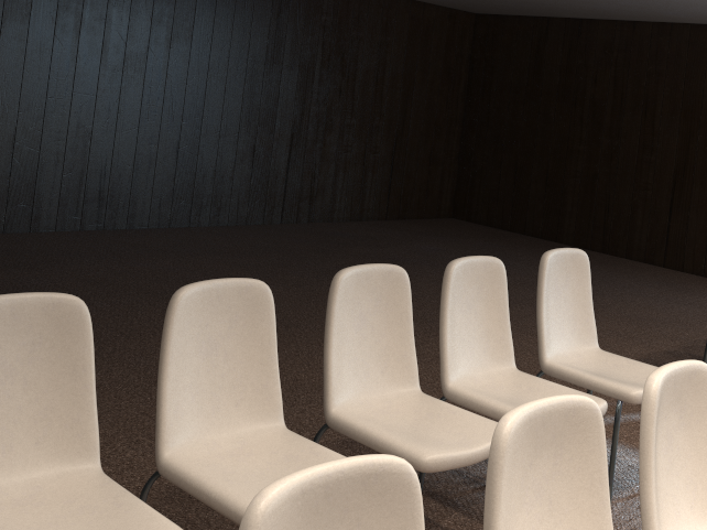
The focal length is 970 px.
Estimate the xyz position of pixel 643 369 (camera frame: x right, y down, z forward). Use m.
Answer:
(1.19, 0.42, 4.04)

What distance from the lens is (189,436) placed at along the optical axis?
2.78 metres

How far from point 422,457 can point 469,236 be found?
296 inches

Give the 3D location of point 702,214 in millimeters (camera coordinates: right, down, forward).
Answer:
(3394, -472, 9295)

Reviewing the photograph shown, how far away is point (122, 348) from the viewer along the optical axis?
521 centimetres

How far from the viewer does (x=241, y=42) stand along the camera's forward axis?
890 centimetres

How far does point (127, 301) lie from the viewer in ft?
20.2

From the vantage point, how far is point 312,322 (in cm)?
613

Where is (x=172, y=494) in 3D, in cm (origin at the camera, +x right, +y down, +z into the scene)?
(-62, 77, 363)

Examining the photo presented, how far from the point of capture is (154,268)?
7.15 m

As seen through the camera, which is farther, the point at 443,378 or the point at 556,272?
the point at 556,272

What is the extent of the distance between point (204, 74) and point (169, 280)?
2601 millimetres

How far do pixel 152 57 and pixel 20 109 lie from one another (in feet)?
4.02

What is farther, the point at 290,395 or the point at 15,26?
the point at 15,26

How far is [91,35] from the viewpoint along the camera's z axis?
787 centimetres

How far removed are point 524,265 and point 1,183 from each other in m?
4.51

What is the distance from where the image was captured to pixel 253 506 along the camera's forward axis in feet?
4.97

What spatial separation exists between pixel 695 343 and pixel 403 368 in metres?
3.88

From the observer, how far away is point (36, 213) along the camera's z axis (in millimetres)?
7945

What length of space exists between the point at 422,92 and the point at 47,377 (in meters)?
8.64

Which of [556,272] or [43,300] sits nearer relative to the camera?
[43,300]

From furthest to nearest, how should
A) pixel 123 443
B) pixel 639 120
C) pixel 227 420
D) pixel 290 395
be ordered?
1. pixel 639 120
2. pixel 290 395
3. pixel 123 443
4. pixel 227 420

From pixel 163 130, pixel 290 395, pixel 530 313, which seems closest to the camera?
pixel 290 395
